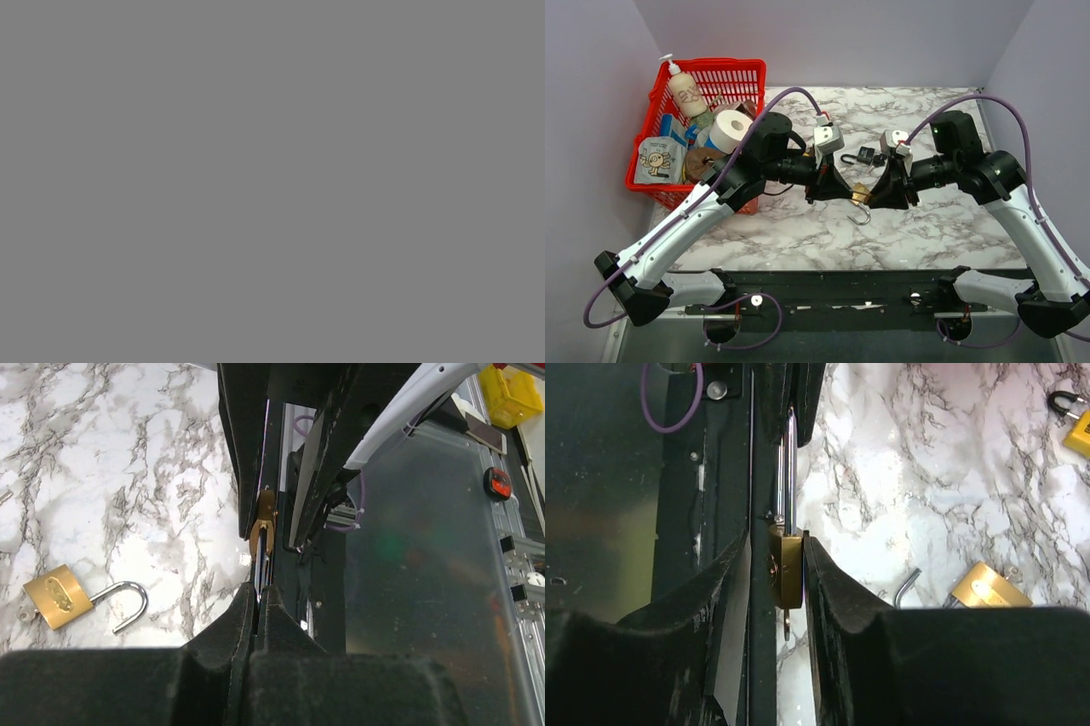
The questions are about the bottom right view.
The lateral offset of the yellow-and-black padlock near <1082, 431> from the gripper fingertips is 33.9 cm to the right.
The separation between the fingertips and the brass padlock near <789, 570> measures 1.9 cm.
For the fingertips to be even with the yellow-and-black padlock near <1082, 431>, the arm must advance 24.7 cm.
